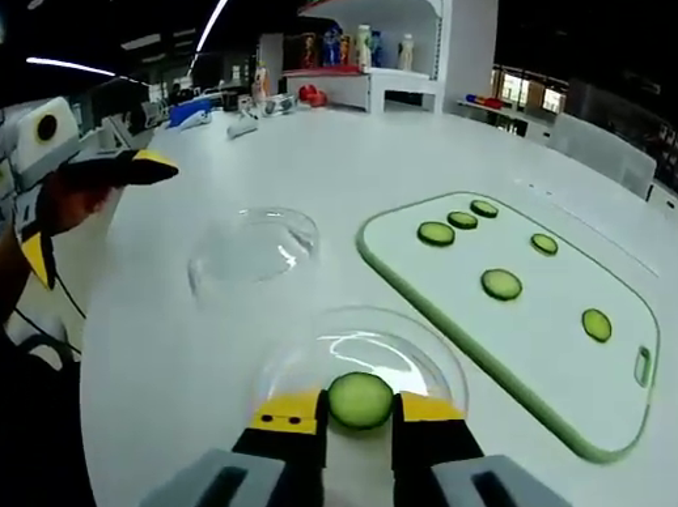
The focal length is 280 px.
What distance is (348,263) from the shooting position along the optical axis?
0.214 metres

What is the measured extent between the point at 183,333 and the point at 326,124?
646 mm

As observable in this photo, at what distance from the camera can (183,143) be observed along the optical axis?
0.638 meters

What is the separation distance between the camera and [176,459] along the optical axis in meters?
0.091

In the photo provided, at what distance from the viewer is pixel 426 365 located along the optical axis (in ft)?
0.461

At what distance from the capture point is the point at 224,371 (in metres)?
0.138

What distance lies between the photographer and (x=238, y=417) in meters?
0.116

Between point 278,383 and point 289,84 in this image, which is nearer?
point 278,383

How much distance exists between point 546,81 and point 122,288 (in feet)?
20.185

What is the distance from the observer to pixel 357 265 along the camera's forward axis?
212mm

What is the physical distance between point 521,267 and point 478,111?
3177mm

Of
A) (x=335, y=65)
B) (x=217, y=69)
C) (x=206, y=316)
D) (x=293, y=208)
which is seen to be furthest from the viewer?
(x=217, y=69)

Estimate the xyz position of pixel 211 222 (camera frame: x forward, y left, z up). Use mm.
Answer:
(271, 136, 33)

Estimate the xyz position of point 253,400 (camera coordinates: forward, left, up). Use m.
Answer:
(0.125, 0.046, -0.076)

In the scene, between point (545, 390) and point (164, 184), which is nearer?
point (545, 390)

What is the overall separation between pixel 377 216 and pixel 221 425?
21.8 centimetres

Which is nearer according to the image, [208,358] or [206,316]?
[208,358]

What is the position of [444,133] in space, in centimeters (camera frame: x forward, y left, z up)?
(63.9, -27.2, 31.7)

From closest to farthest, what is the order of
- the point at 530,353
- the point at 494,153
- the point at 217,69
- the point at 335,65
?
the point at 530,353 → the point at 494,153 → the point at 335,65 → the point at 217,69

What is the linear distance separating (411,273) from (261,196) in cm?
20.7

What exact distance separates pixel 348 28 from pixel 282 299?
1536mm

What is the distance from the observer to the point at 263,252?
0.745 ft

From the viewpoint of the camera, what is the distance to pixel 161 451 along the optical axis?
0.093 m
